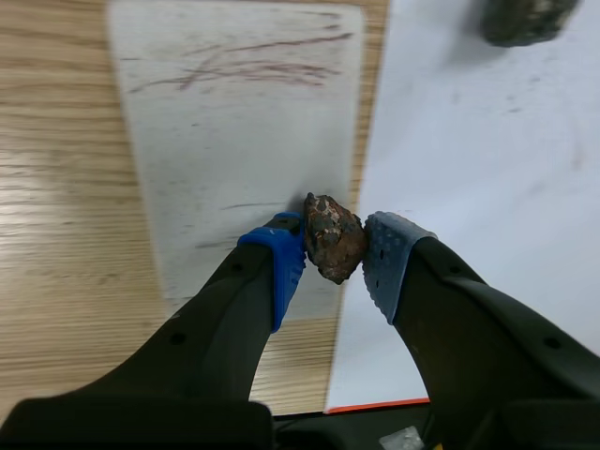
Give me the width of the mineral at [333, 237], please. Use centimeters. My estimate is 2.5 centimeters.
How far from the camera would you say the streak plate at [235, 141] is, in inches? Around 3.9 inches.
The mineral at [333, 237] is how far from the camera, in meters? It's roughly 0.123 meters from the lens.
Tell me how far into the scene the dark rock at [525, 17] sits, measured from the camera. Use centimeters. The depth is 8.7 centimeters.
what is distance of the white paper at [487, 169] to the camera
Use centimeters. About 12.6 centimeters.
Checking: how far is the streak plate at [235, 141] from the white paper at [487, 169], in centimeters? ~8.6 centimeters
